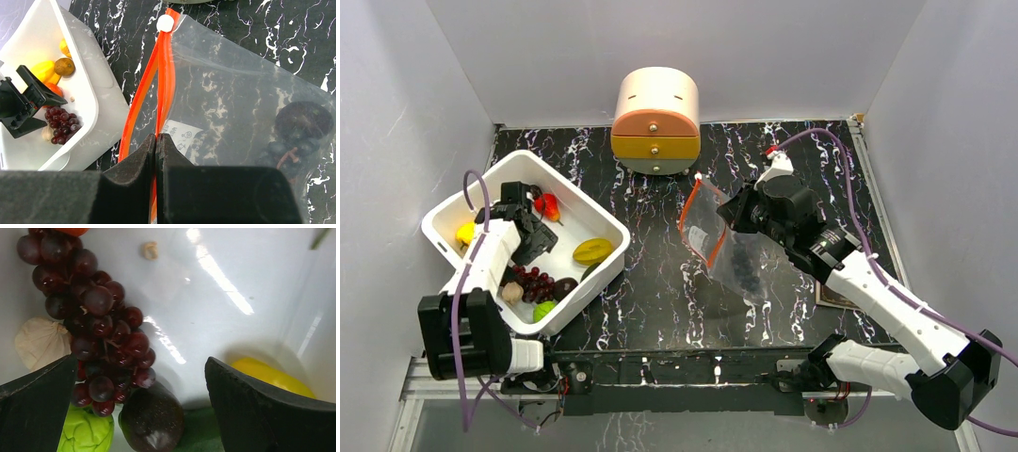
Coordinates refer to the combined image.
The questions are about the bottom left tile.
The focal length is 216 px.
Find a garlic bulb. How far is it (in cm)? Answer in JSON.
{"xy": [41, 342], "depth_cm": 15.8}
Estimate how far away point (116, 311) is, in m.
0.18
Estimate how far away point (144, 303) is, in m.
0.20
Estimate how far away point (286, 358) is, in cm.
21.4
